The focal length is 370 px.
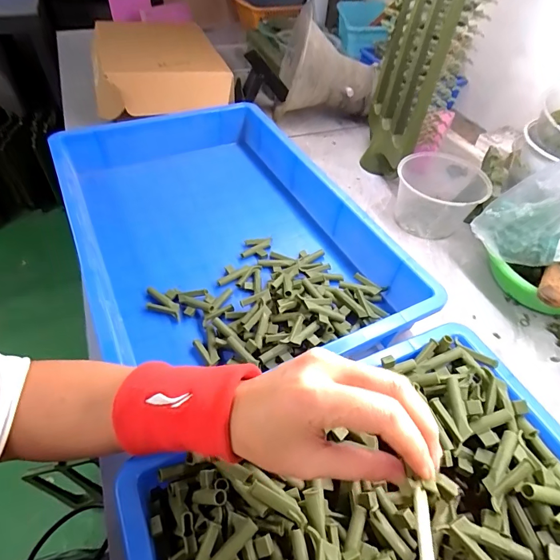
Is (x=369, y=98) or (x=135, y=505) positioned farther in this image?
(x=369, y=98)

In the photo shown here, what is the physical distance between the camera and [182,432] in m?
0.24

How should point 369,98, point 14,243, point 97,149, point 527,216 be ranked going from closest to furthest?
point 527,216, point 97,149, point 369,98, point 14,243

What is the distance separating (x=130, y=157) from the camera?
2.277 feet

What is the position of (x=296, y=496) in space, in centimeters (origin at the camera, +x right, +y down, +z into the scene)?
(1.3, 17.3, 28.6)

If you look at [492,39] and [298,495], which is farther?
[492,39]

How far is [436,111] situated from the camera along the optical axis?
0.58m

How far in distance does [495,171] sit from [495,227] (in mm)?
167

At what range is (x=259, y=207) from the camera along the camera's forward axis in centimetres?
62.7

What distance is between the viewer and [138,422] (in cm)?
24.9

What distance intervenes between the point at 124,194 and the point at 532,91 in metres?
0.88

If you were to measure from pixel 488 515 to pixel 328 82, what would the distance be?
0.76 m

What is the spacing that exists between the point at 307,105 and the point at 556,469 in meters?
0.75

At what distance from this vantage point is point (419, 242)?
23.78 inches

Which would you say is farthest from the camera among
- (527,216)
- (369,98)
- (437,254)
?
(369,98)

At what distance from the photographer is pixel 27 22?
1.30 metres

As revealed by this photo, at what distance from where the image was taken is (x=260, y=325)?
1.422 ft

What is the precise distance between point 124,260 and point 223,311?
0.21 meters

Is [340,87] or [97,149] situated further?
[340,87]

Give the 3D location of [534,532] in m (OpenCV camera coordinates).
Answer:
(0.189, 0.188, 0.267)

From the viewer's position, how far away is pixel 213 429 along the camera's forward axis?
0.771ft

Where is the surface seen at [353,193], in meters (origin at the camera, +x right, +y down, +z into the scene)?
(0.138, -0.162, 0.690)

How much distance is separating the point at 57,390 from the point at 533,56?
3.306ft
